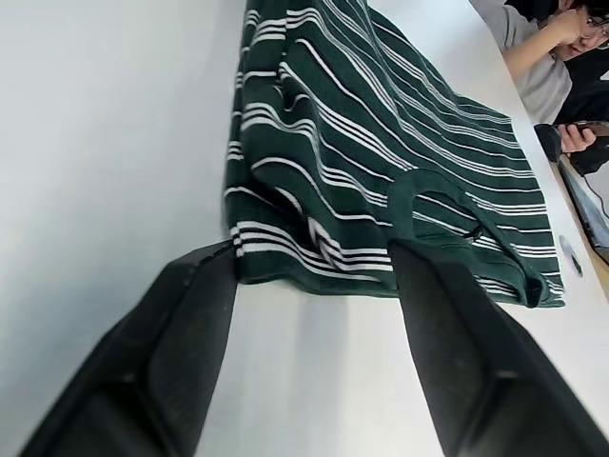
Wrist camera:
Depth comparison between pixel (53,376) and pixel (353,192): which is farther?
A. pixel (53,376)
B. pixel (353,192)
B. pixel (353,192)
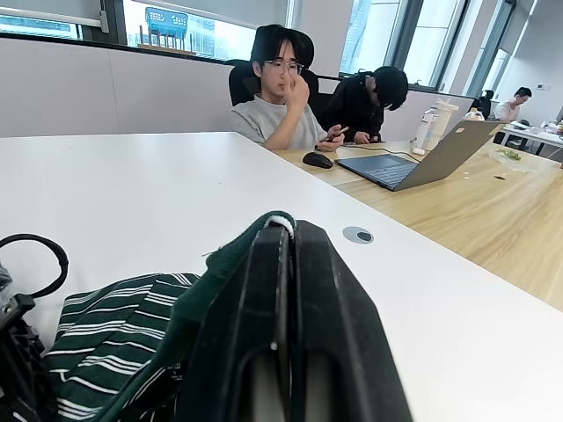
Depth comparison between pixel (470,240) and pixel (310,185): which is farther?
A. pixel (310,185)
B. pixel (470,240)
A. pixel (310,185)
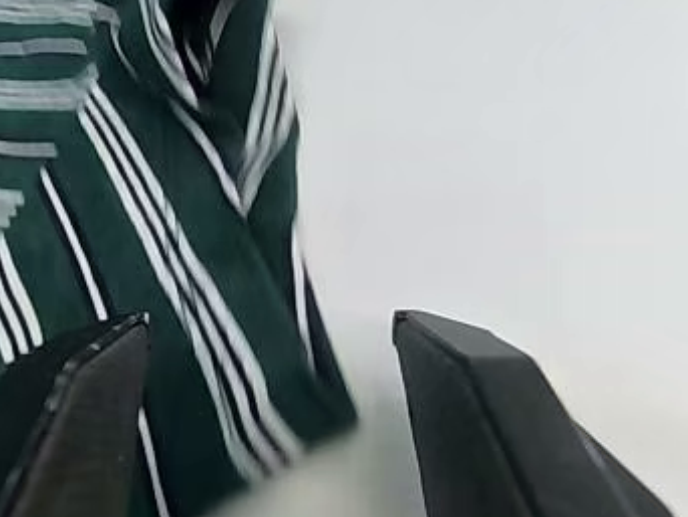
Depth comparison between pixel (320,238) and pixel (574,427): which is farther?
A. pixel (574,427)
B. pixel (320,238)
B. pixel (320,238)
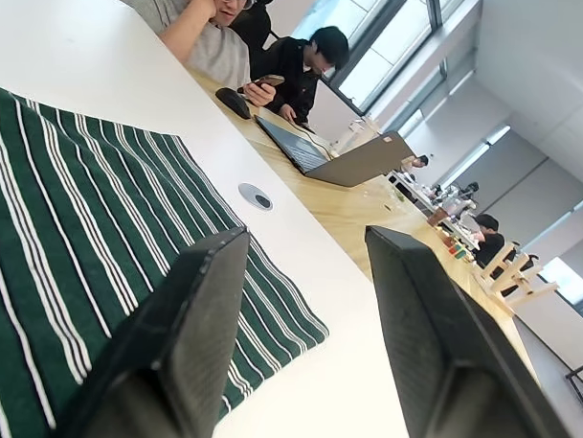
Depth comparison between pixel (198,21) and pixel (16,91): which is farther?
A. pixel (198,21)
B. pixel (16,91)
A. pixel (198,21)
